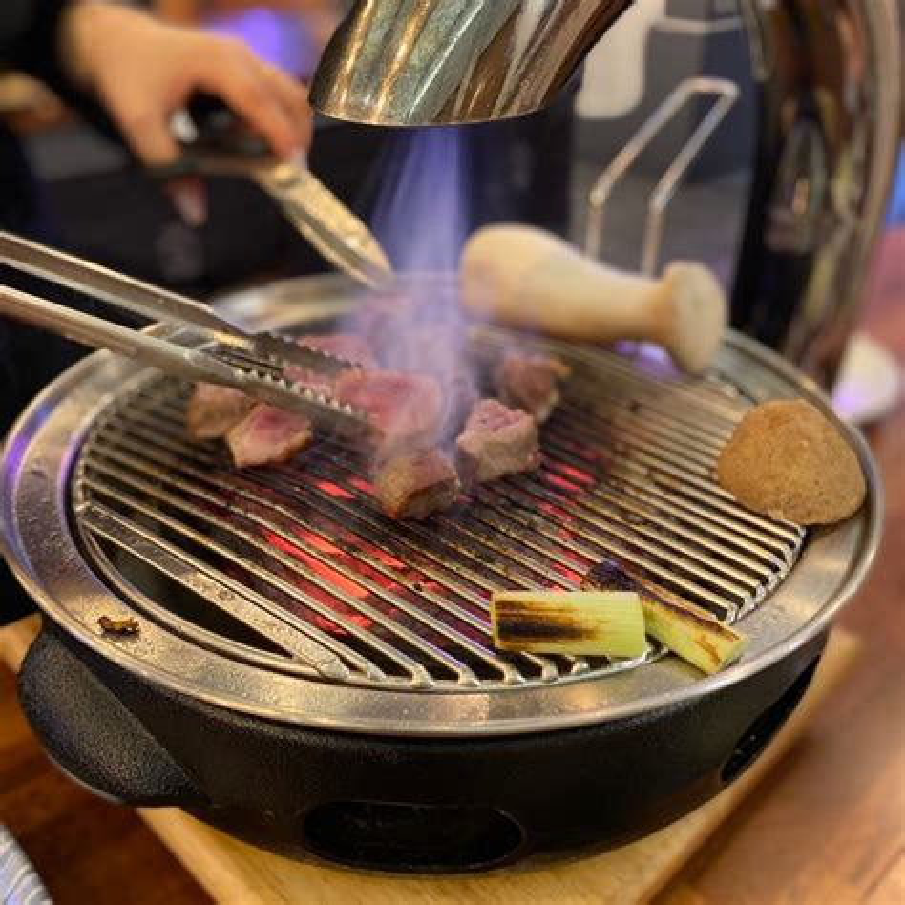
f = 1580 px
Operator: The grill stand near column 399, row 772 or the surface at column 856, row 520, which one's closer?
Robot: The grill stand near column 399, row 772
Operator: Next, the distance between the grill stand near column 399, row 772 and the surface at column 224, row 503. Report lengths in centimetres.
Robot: 16.6 cm
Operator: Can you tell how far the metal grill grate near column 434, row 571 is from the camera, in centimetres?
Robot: 62.9 cm
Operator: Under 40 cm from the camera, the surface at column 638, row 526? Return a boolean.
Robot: False
